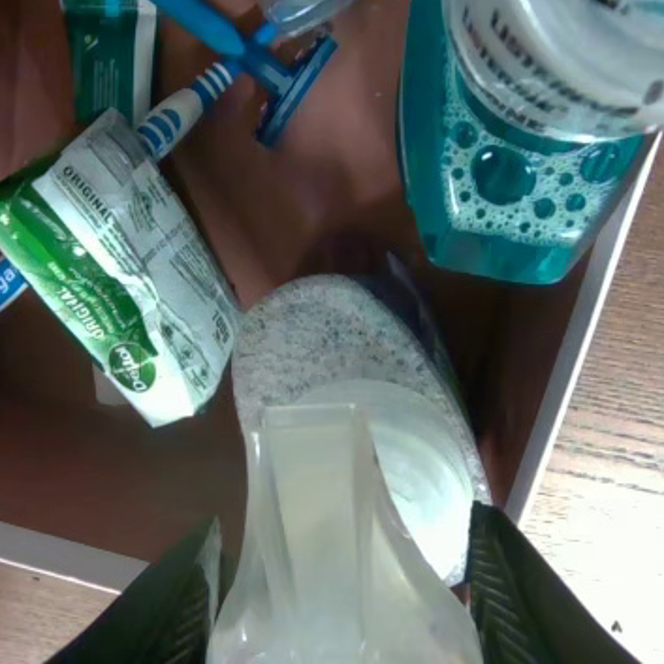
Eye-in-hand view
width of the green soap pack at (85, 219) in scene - 52 mm
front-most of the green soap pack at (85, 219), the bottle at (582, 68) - The bottle
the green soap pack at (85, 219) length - 83 mm
